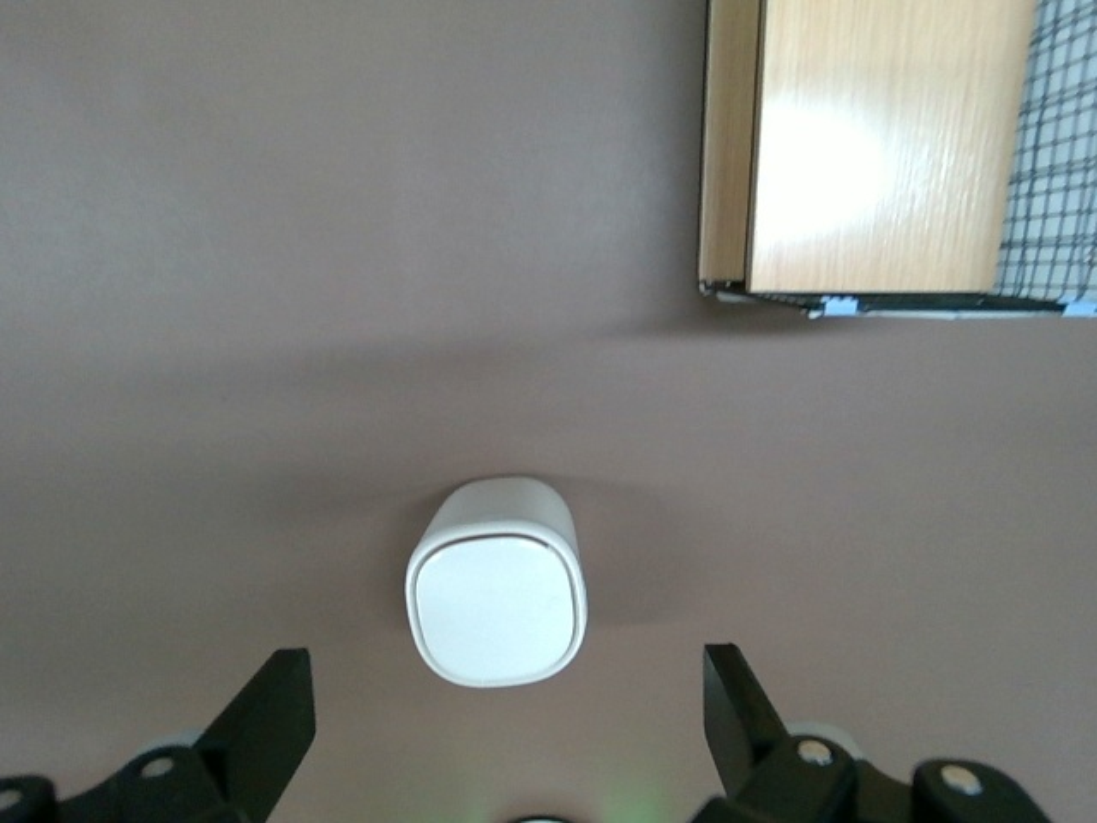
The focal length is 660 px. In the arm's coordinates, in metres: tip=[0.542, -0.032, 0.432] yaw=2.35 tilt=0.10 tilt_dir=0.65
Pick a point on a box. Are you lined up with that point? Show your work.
Box: at (875, 146)
Spot straight below the gripper: (553, 361)
Gap right in the picture ≈ 0.206 m
Gap up in the picture ≈ 0.153 m
Picture right, in the arm's axes = (cos(yaw), sin(yaw)) = (cos(2.35), sin(2.35)) = (-0.703, 0.711)
Picture up, in the arm's axes = (-sin(yaw), cos(yaw)) = (-0.711, -0.703)
Move = gap right × picture right + gap up × picture up = 0.206 × (-0.703, 0.711) + 0.153 × (-0.711, -0.703) = (-0.254, 0.039) m
Target = tip + move = (0.542, -0.032) + (-0.254, 0.039) = (0.288, 0.007) m
Length of the move = √((-0.254)² + 0.039²) = 0.257 m
Lined up (within 0.02 m)? 0.257 ≥ 0.02, so no
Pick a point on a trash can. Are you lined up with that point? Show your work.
Trash can: at (496, 583)
Spot straight below the gripper: (553, 361)
Gap right in the picture ≈ -0.043 m
Gap up in the picture ≈ -0.145 m
Picture right, in the arm's axes = (cos(yaw), sin(yaw)) = (cos(2.35), sin(2.35)) = (-0.703, 0.711)
Picture up, in the arm's axes = (-sin(yaw), cos(yaw)) = (-0.711, -0.703)
Move = gap right × picture right + gap up × picture up = -0.043 × (-0.703, 0.711) + (-0.145) × (-0.711, -0.703) = (0.133, 0.071) m
Target = tip + move = (0.542, -0.032) + (0.133, 0.071) = (0.675, 0.039) m
Length of the move = √(0.133² + 0.071²) = 0.151 m
Lined up (within 0.02 m)? 0.151 ≥ 0.02, so no
